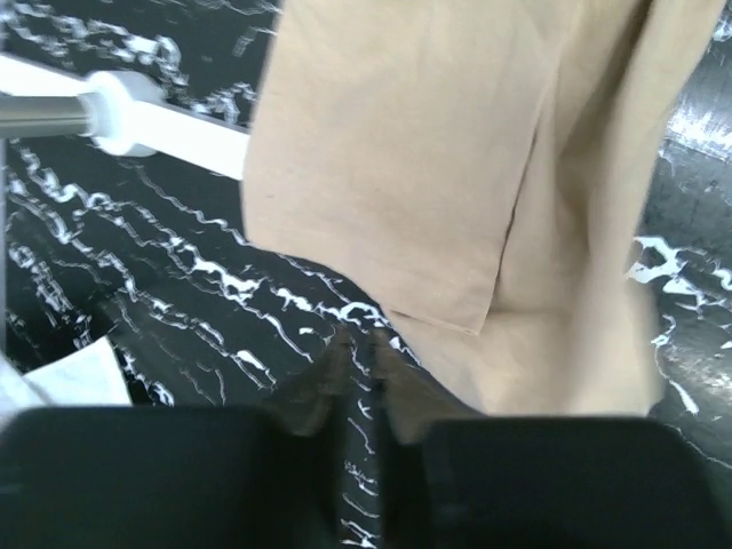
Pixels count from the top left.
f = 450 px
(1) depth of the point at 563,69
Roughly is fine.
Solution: 189 mm or so.
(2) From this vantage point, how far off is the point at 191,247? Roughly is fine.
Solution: It's 343 mm away.
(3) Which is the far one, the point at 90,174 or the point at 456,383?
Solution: The point at 90,174, by depth.
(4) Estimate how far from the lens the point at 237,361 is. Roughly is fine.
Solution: 351 mm or so.
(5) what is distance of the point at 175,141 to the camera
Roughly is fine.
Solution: Close to 295 mm.
